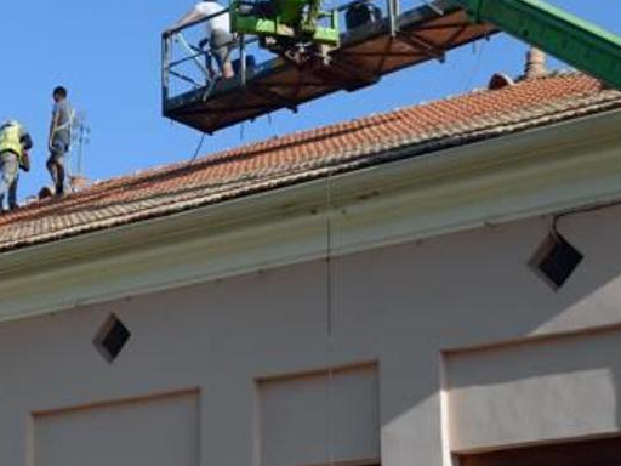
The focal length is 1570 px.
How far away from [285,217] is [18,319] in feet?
10.7

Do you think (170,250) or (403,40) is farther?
(403,40)

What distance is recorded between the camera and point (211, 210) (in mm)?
13739

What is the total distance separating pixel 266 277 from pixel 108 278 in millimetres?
1751

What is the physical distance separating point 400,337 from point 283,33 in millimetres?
5597

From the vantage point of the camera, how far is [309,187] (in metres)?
13.3

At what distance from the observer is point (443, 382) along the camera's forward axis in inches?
496

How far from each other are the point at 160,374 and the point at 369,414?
7.20ft

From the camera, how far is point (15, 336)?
1527 cm

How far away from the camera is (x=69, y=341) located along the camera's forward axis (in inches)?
585

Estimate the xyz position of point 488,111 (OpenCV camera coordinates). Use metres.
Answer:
(1.72, -1.18, 15.17)

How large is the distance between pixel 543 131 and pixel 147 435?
15.2ft

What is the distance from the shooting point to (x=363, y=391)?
42.7ft

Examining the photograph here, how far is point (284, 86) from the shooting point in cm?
1900

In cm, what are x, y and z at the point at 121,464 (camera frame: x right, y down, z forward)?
(-170, 208, 1419)

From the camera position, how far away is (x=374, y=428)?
1286 centimetres

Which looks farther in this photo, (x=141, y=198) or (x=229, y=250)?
(x=141, y=198)

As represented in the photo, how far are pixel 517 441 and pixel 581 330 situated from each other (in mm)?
1000

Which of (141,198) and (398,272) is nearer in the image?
(398,272)

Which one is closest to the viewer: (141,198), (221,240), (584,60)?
(584,60)

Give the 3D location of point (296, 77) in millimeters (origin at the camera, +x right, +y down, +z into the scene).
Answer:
(-166, -1856, 18704)

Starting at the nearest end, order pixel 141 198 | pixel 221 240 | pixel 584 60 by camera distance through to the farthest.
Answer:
pixel 584 60
pixel 221 240
pixel 141 198

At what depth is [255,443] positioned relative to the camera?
43.9ft
